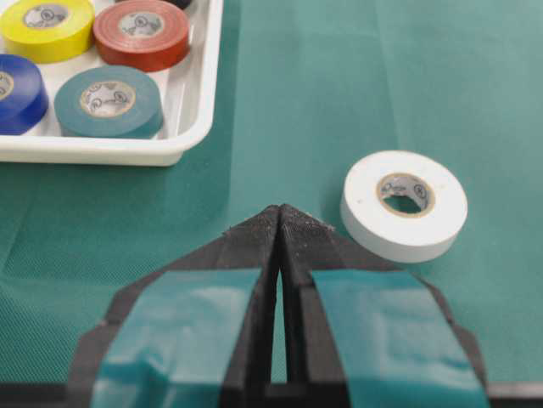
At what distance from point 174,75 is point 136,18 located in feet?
0.214

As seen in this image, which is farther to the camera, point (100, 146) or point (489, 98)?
point (489, 98)

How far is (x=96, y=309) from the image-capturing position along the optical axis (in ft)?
0.980

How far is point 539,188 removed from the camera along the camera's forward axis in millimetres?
378

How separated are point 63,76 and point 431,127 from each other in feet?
0.955

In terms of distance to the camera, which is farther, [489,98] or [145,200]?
[489,98]

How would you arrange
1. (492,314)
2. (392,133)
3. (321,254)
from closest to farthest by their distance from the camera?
(321,254), (492,314), (392,133)

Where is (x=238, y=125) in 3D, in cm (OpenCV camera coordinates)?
(-1.7, -5.6, 40.4)

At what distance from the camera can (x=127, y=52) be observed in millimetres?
420

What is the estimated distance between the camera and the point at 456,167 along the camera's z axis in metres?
0.387

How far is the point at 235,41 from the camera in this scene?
0.474 meters

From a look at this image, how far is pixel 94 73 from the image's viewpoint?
39.6 cm

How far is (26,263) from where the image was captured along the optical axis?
12.44 inches

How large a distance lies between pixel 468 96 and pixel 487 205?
11.8 cm

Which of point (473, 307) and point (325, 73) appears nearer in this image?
point (473, 307)

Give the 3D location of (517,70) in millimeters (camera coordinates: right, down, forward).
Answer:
(224, -114, 471)

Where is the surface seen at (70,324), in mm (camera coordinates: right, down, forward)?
(-104, 67, 292)

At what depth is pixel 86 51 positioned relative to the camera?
17.61 inches

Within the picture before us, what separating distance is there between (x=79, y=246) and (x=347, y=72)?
0.260m

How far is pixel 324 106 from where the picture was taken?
423mm

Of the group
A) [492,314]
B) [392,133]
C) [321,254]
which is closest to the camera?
[321,254]

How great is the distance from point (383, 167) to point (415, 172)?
2.1cm

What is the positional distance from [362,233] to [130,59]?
0.231 metres
